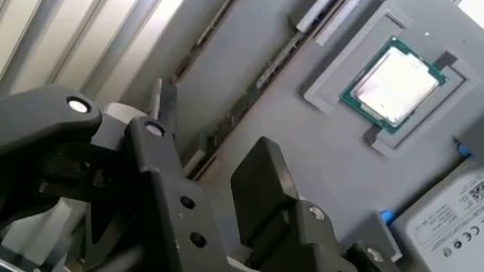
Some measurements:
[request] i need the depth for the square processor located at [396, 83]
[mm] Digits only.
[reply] 211
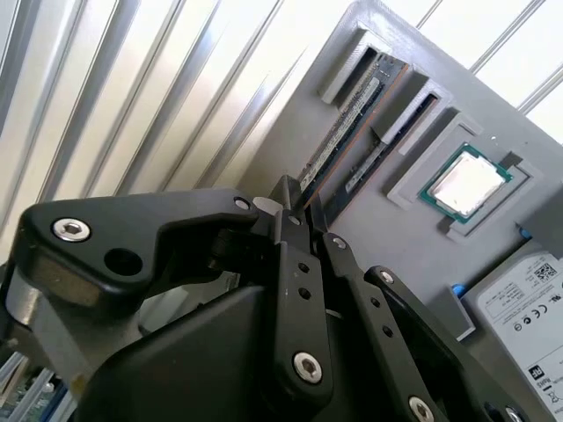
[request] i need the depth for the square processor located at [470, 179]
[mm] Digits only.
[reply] 189
